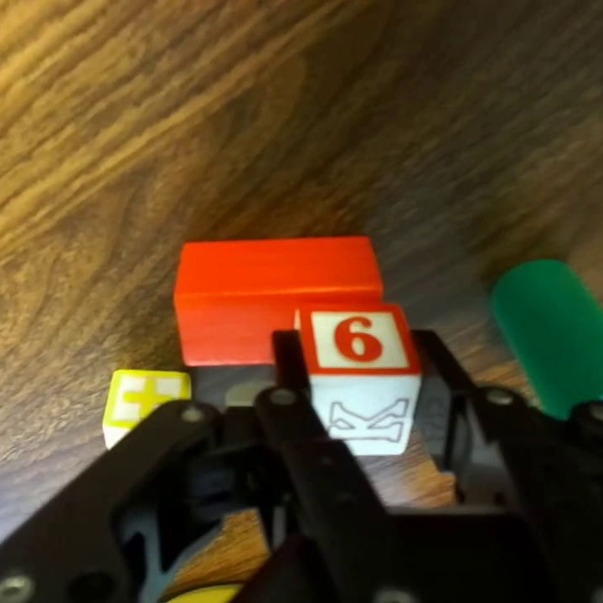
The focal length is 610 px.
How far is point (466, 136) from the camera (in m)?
0.17
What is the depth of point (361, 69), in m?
0.16
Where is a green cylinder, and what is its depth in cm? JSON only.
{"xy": [584, 367], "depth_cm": 16.3}
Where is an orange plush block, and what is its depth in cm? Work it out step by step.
Pixel: (245, 279)
Opposite edges: (174, 305), (381, 297)
Apparent span = sqrt((381 - 174)^2 + (305 - 297)^2) = 207 px
True span: about 5.9 cm
Distance from the camera = focal length * true span / apparent span = 610 * 5.9 / 207 = 17.4 cm
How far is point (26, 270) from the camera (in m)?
0.20
